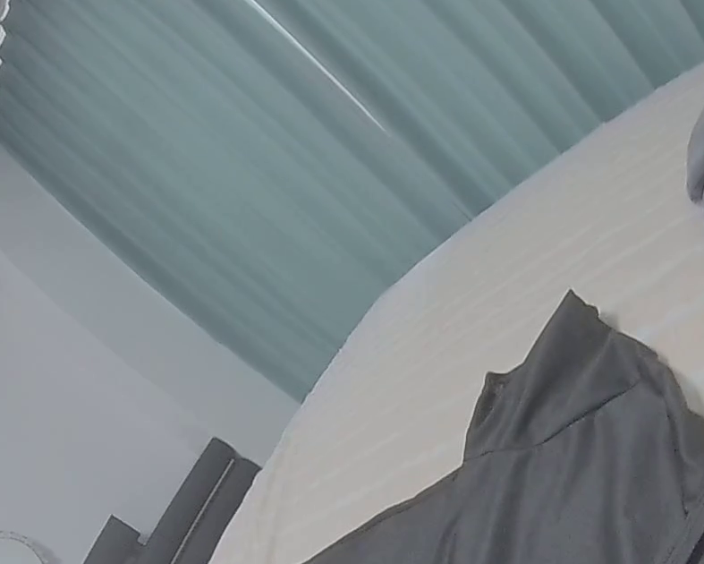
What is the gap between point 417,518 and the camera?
0.358 metres

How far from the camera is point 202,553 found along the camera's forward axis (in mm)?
2055

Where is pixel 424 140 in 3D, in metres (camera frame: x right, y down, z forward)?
(0.226, -0.492, 1.655)

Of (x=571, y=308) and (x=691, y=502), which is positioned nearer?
(x=691, y=502)

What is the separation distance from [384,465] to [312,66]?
1.544m

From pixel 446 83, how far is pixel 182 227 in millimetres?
1446

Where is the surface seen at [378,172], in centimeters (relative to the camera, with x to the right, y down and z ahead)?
(8.6, -40.2, 180.0)

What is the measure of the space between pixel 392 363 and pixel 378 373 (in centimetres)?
4.2

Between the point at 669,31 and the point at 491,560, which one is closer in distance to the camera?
the point at 491,560

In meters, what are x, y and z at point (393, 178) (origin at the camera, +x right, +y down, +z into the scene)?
(0.138, -0.378, 1.784)

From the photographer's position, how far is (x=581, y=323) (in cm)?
32.4

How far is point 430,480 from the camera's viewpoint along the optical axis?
15.73 inches

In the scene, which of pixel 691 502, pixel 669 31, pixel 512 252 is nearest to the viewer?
pixel 691 502

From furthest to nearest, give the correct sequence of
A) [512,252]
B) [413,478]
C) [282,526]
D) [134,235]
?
[134,235] → [512,252] → [282,526] → [413,478]

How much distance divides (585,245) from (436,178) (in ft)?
3.971

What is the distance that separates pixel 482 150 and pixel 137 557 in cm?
227.2

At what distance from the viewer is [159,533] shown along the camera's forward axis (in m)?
2.065

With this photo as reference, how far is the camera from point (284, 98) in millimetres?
1827

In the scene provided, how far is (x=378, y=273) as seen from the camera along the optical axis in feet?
6.687

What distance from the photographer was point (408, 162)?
1.724 m

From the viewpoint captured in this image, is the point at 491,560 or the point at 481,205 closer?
the point at 491,560

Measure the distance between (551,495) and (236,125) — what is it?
1.979 m

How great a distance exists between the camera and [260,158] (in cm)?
200.7
